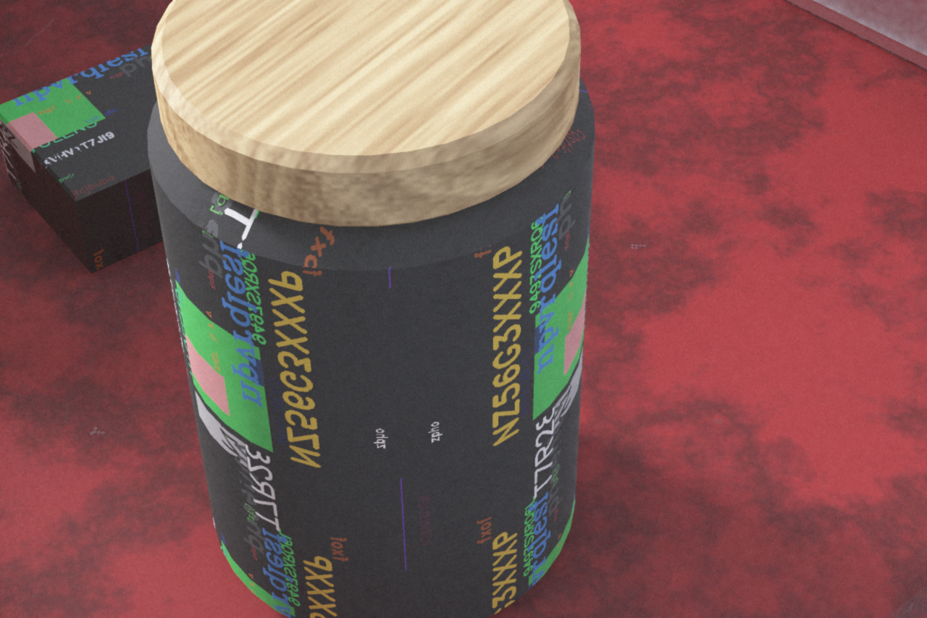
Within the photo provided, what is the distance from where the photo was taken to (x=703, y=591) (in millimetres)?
365

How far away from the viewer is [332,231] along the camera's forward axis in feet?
0.913

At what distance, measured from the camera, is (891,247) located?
0.444 meters

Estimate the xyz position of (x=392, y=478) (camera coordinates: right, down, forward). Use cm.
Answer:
(-1.3, 3.1, 31.4)

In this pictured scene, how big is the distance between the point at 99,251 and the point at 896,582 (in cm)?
21.3

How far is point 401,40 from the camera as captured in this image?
0.290m

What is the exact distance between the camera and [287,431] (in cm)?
31.0

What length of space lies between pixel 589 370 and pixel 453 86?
0.146 meters

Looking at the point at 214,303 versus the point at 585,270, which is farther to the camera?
the point at 585,270

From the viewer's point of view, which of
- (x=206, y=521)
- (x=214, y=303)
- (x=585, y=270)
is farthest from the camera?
(x=206, y=521)

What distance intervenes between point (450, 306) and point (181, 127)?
54 millimetres

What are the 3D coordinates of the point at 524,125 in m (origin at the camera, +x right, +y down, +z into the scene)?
(0.010, -0.030, 0.276)

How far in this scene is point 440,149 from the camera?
0.270m

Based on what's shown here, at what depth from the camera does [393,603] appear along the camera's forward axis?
34.1 centimetres

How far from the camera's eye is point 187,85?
0.924 ft

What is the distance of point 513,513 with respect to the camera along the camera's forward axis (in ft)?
1.102

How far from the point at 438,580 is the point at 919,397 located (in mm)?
137

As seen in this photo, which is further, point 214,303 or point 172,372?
point 172,372

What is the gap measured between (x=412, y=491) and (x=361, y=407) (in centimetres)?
2.5

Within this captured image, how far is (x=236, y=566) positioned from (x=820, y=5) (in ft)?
0.869

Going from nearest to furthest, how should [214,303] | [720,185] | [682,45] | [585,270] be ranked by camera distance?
[214,303]
[585,270]
[720,185]
[682,45]

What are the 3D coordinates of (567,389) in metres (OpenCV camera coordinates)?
(0.020, 0.016, 0.330)

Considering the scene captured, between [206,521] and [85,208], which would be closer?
[206,521]
